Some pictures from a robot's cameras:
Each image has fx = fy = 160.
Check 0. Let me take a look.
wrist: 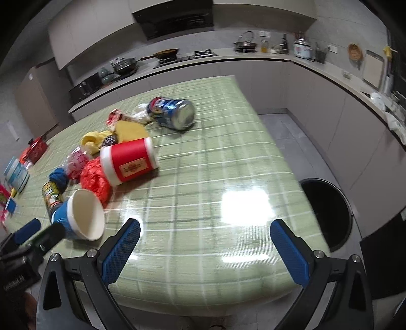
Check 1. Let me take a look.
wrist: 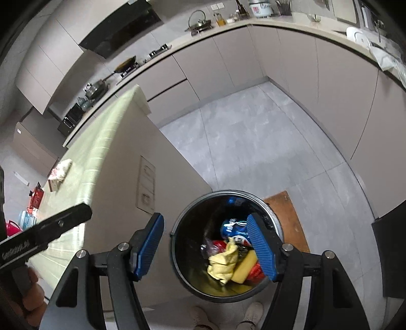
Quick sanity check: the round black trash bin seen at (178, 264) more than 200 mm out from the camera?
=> Yes.
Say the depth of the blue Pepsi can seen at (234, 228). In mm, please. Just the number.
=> 384
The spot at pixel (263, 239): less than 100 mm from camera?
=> Yes.
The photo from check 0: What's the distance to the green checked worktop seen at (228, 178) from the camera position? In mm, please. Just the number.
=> 219
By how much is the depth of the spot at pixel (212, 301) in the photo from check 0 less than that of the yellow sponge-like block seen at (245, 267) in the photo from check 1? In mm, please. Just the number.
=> 226
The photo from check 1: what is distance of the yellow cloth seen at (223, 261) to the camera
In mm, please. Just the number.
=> 344
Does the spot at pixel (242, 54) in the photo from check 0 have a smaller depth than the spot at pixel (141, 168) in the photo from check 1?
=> No.
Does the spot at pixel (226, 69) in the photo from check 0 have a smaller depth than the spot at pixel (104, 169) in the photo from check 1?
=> No.
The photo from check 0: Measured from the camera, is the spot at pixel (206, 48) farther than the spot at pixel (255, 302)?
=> Yes.
